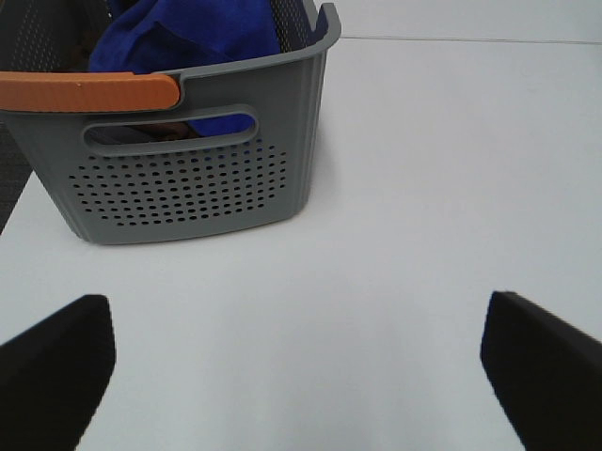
The basket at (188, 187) is positioned to the gripper's left.
To line the gripper up with the orange handle, it needs to move 5.0 inches left.
The off-center distance of the towel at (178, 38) from the gripper centerline is 4.4 inches left.
